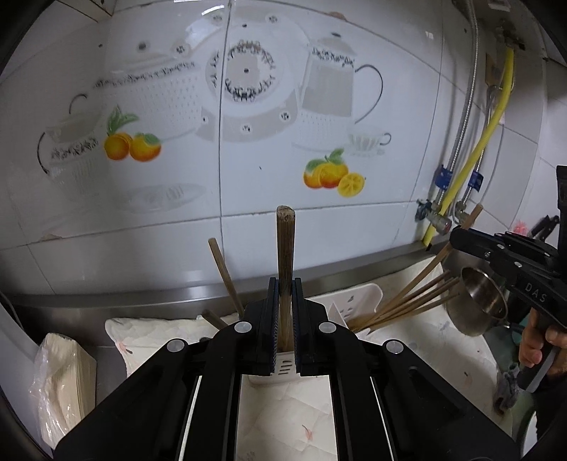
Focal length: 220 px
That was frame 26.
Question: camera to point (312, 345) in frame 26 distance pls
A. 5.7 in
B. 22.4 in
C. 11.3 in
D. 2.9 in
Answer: D

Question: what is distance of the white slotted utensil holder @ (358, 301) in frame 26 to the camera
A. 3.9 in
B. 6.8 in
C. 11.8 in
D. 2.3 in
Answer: C

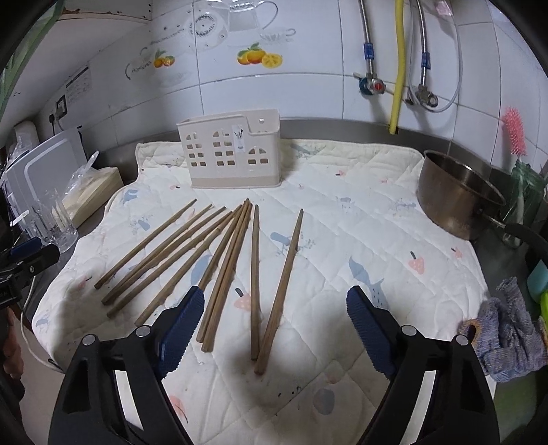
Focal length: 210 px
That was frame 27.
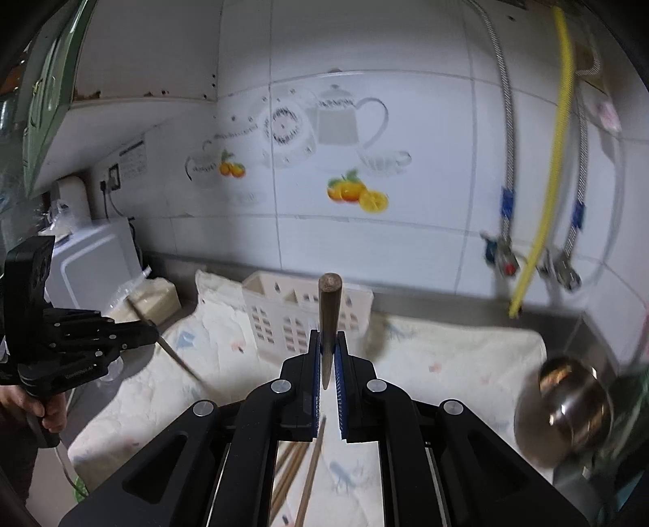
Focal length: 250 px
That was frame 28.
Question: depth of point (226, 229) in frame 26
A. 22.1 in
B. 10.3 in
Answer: B

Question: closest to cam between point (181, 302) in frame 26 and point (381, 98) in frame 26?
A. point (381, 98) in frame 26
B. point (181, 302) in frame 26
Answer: A

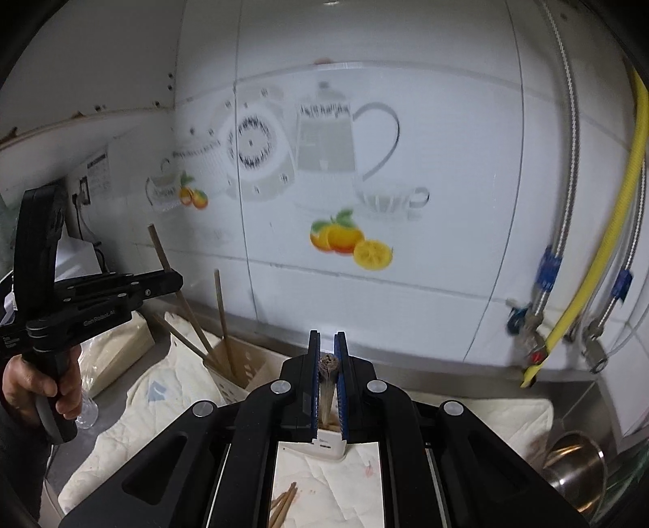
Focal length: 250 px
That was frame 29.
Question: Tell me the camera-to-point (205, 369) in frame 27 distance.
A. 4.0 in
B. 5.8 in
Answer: B

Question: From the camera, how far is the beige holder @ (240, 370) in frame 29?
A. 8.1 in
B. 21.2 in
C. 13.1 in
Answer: C

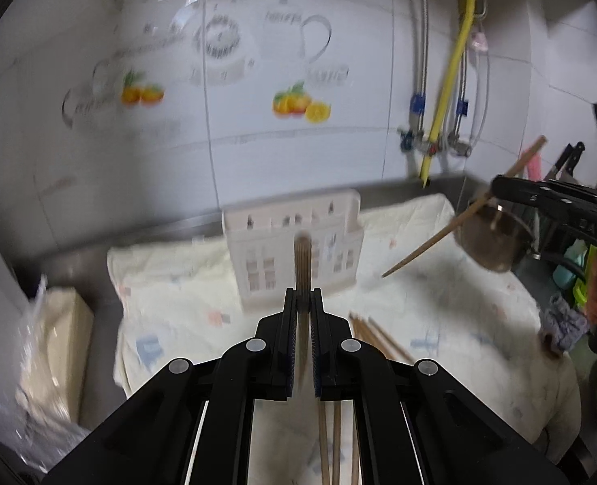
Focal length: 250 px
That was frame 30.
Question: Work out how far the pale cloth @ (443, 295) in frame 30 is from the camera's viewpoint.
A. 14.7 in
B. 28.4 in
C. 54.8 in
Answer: A

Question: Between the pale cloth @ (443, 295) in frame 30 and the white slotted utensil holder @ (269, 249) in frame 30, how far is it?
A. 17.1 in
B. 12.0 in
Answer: B

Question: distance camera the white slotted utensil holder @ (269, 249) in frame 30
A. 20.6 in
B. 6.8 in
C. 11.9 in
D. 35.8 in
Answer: C

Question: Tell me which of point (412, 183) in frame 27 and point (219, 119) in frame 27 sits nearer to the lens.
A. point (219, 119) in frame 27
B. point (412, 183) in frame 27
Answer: A

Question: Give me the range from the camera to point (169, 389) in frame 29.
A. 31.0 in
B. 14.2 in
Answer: B

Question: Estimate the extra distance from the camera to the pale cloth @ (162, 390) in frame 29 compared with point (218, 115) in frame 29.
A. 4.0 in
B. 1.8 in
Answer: A

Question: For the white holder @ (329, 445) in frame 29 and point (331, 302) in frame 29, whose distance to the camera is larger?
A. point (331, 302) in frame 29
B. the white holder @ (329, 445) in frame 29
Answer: A

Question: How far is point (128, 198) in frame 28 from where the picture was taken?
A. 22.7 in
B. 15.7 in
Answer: A

